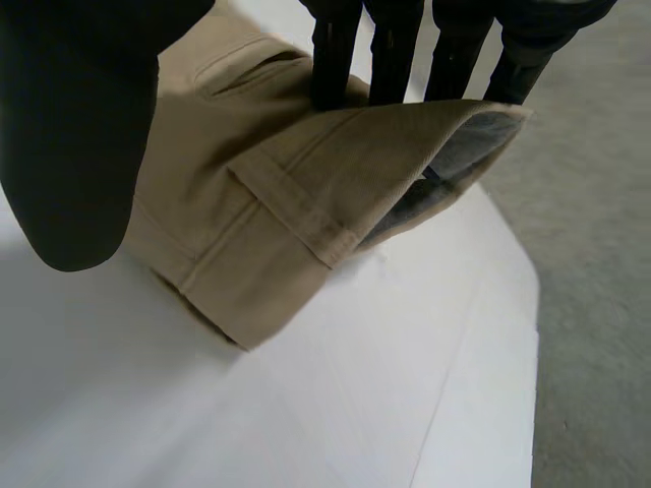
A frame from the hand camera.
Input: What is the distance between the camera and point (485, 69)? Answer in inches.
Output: Roughly 23.7 inches
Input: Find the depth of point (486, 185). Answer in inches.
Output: Roughly 26.9 inches
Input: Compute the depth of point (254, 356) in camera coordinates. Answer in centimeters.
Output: Roughly 21.3 centimeters
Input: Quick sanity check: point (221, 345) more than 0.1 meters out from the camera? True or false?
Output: True
